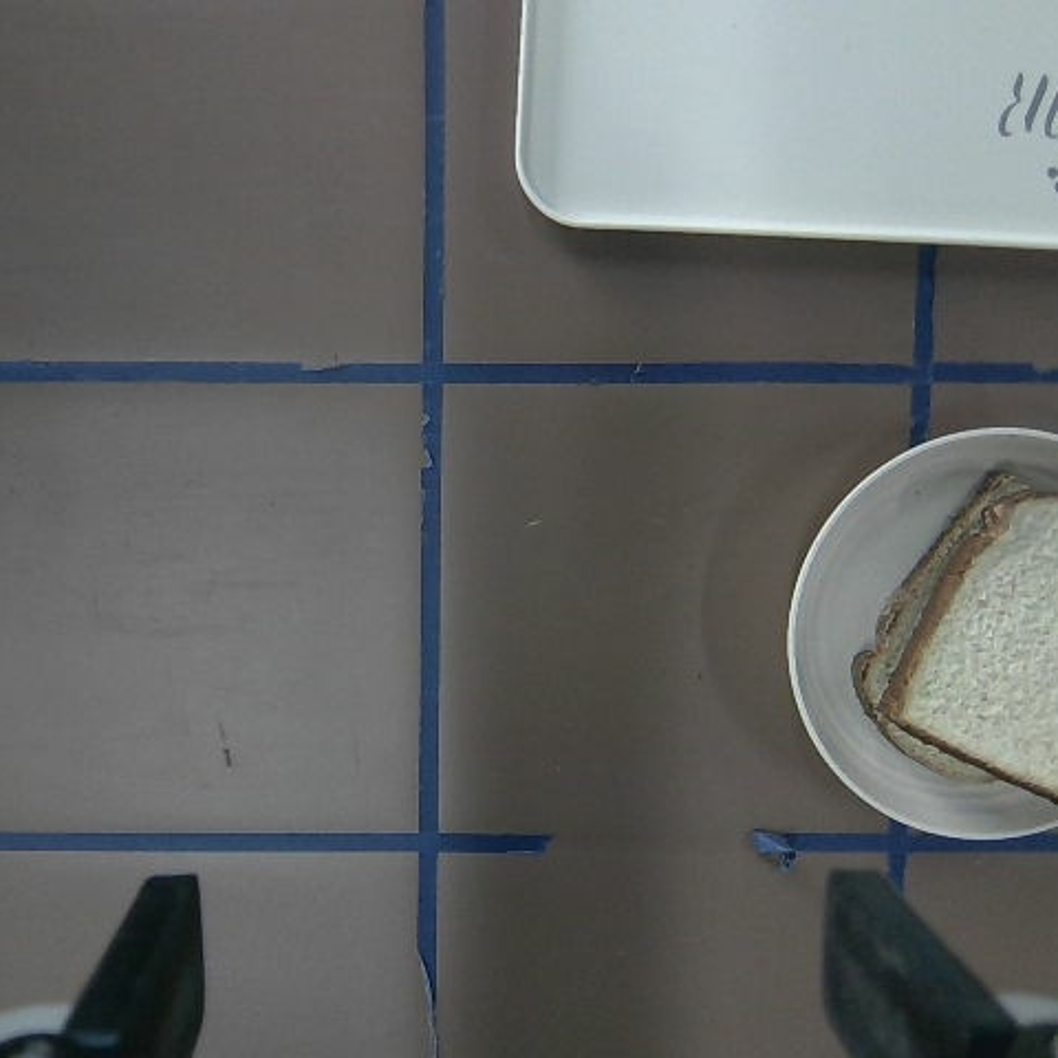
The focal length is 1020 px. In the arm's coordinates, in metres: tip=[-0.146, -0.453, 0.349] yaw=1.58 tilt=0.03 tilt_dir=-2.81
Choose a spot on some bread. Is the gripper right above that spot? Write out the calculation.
Bread: pixel (1008, 673)
Where the gripper would land: (455, 589)
Gap right in the image ≈ 0.263 m
Gap up in the image ≈ -0.040 m
Image right, in the arm's axes = (cos(yaw), sin(yaw)) = (cos(1.58), sin(1.58)) = (-0.009, 1.000)
Image up, in the arm's axes = (-sin(yaw), cos(yaw)) = (-1.000, -0.009)
Move = gap right × image right + gap up × image up = 0.263 × (-0.009, 1.000) + (-0.040) × (-1.000, -0.009) = (0.038, 0.263) m
New position = tip + move = (-0.146, -0.453) + (0.038, 0.263) = (-0.108, -0.190) m
Length of the move = √(0.038² + 0.263²) = 0.266 m
Lined up (within 0.02 m)? 0.266 ≥ 0.02, so no
